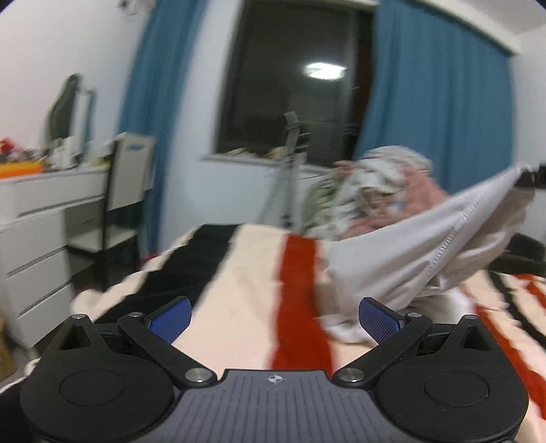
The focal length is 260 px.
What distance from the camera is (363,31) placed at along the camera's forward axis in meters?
1.54

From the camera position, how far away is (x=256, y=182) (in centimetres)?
172.3

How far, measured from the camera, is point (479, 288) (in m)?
0.53

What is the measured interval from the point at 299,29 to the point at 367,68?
0.59 m

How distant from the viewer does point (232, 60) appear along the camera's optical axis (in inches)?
65.15

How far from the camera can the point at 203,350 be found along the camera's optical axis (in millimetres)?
258

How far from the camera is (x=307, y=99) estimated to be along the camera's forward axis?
5.615 ft

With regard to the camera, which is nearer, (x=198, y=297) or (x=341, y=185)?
(x=198, y=297)

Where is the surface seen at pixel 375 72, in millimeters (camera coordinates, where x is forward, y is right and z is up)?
(1596, 750, 1121)

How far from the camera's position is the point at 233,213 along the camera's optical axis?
5.776ft

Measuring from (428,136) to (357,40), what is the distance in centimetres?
91.4

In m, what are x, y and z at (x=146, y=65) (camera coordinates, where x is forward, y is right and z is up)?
(1.483, -0.920, 1.158)

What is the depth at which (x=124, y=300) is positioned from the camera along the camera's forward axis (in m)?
0.29

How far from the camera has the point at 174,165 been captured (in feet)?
5.73

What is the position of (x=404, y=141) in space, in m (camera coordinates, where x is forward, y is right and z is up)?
(1.540, 0.880, 0.552)

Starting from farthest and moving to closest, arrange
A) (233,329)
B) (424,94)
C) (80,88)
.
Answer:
(424,94) → (80,88) → (233,329)

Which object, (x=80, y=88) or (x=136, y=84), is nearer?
(x=80, y=88)

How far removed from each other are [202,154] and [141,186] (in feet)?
1.98

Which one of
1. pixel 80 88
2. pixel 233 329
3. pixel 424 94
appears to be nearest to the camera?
pixel 233 329

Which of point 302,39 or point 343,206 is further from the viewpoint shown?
point 302,39

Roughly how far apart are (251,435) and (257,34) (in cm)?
216.2

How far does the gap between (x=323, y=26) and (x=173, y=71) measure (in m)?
1.17

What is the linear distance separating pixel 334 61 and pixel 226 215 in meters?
1.39
